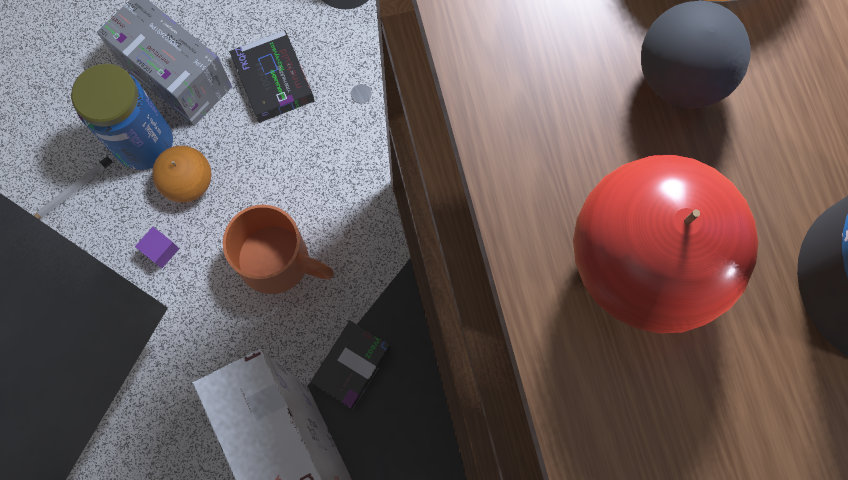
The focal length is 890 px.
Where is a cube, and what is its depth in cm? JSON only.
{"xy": [157, 247], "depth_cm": 93.4}
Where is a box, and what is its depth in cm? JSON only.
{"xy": [166, 59], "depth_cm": 93.5}
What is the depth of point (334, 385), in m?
0.90
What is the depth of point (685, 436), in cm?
34.9
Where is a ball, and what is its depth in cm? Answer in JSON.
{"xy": [695, 54], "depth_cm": 34.7}
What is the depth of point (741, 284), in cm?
31.7
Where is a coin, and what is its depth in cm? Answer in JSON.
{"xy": [361, 93], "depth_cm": 101.0}
